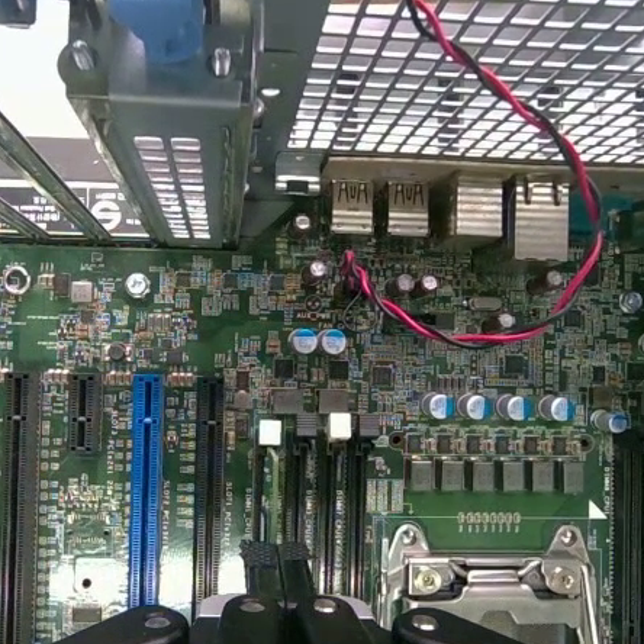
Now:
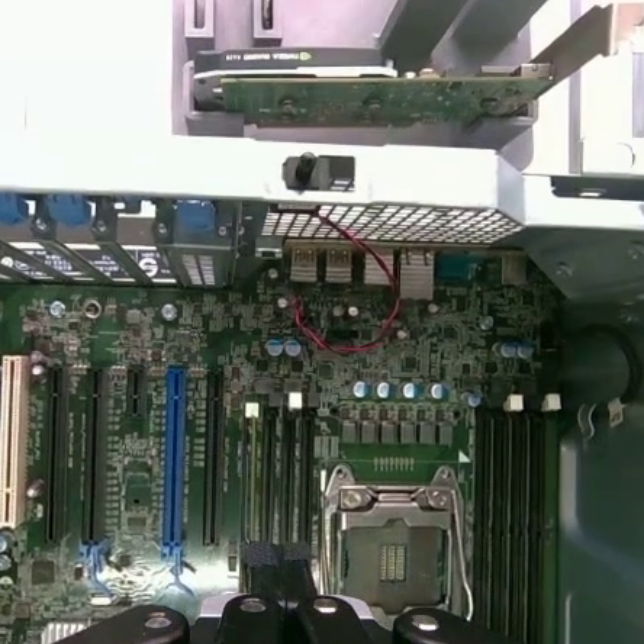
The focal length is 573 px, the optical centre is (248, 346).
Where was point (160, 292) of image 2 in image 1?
[124, 253]
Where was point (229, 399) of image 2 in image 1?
[233, 422]
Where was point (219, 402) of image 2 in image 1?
[217, 427]
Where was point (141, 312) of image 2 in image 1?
[94, 285]
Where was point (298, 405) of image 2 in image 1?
[342, 432]
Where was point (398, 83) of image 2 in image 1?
out of view
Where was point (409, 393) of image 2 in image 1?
[517, 412]
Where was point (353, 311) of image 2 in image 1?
[429, 281]
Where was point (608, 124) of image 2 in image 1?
out of view
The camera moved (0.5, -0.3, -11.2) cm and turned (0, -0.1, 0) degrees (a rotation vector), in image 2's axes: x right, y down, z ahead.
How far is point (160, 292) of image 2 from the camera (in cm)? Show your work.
Match in image 1: (124, 253)
Lens distortion: small
Corrected for the turn = (124, 253) rotated by (0, 0.1, 0) degrees = (125, 253)
Disparity in y = 253 − 292 = -39 px
Pixels from centre = 253 − 346 = -93 px
Depth = (focal length × move down − pixels from centre × move ahead) / disparity = (573 × (-0.3) − (-93) × (-11.2)) / (-39) = (-171.9 − 1041.6) / (-39) = -1213.5 / (-39) = 31.1 cm
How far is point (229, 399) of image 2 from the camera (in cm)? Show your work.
Match in image 1: (233, 422)
Lens distortion: small
Corrected for the turn = (233, 422) rotated by (0, 0.1, 0) degrees = (234, 422)
Disparity in y = 422 − 399 = 23 px
Pixels from centre = 422 − 346 = 76 px
Depth = (focal length × move down − pixels from centre × move ahead) / disparity = (573 × (-0.3) − 76 × (-11.2)) / 23 = (-171.9 − (-851.2)) / 23 = 679.3 / 23 = 29.5 cm
